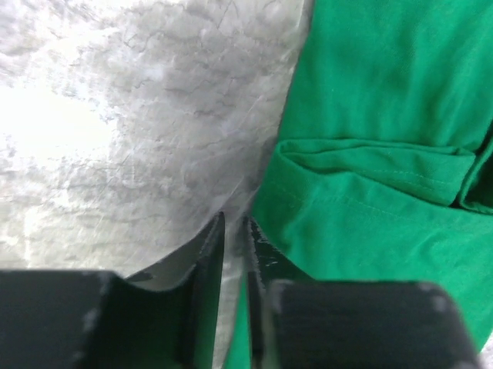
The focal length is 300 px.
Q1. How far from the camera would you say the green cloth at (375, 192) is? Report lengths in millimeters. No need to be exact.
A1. 151 mm.

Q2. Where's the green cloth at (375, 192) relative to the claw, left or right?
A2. Right.

